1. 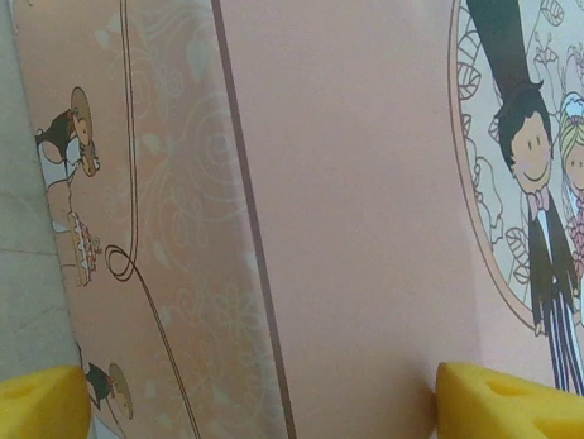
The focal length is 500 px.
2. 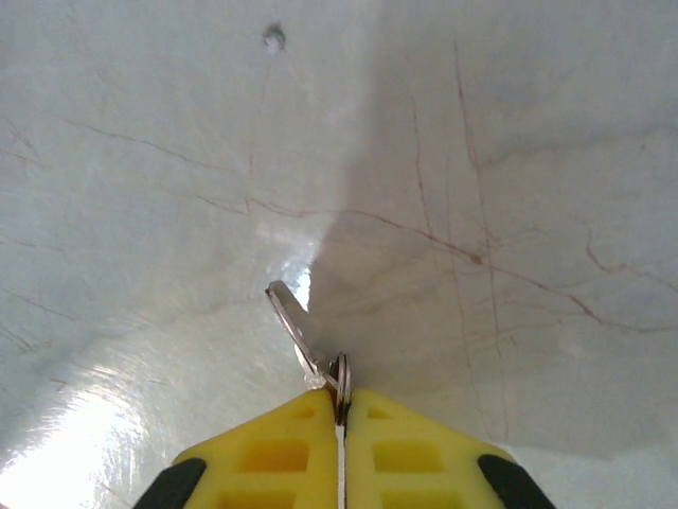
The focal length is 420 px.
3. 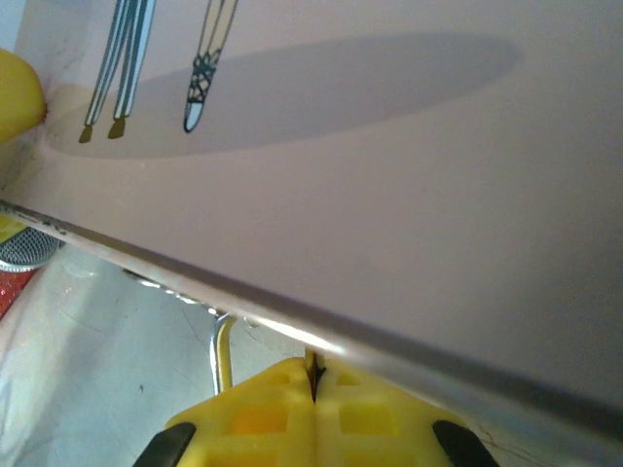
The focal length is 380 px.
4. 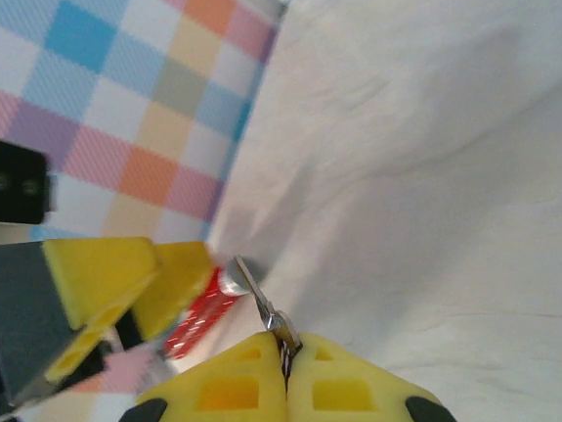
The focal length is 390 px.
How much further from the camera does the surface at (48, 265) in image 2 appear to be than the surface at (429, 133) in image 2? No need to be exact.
About 0.03 metres.
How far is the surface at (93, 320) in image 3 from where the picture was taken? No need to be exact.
About 0.25 metres.
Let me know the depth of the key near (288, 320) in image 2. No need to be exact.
0.09 metres, roughly.
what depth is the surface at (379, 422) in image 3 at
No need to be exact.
The camera is 0.07 metres from the surface at (379, 422) in image 3.
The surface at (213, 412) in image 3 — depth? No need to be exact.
Looks like 0.07 metres.
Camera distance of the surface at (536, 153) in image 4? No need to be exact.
About 0.29 metres from the camera.
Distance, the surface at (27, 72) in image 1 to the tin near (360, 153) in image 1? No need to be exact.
Looks like 0.09 metres.
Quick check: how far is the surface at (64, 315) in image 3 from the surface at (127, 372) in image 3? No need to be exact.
Roughly 0.11 metres.
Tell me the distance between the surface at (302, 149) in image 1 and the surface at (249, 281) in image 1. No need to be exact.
0.02 metres
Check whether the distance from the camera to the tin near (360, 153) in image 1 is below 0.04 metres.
No
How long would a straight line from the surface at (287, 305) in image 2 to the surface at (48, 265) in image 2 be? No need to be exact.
It comes to 0.06 metres.
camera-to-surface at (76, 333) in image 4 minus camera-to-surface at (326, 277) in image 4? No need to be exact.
Something like -0.29 metres.
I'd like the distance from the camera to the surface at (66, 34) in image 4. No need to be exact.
Close to 0.60 metres.
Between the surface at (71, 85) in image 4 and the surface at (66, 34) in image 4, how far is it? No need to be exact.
Straight line: 0.08 metres.
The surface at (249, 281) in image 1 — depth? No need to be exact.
0.07 metres from the camera.
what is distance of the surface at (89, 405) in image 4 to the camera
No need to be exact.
About 0.67 metres.
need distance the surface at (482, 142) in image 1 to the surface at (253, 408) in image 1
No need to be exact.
approx 0.08 metres
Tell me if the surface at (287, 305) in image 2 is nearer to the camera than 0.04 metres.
No
